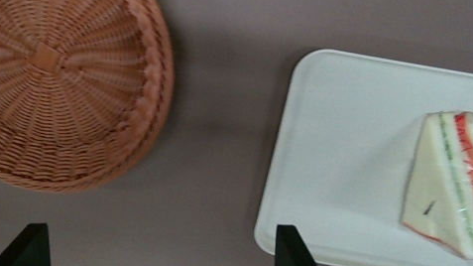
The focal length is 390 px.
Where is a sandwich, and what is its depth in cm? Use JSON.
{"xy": [454, 186], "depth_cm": 37.6}
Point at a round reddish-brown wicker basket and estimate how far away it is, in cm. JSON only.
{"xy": [34, 52], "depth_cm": 42.8}
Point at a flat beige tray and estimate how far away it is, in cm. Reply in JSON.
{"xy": [339, 141], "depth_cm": 43.9}
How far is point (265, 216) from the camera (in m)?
0.480
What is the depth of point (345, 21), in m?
0.397
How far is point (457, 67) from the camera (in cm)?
40.1
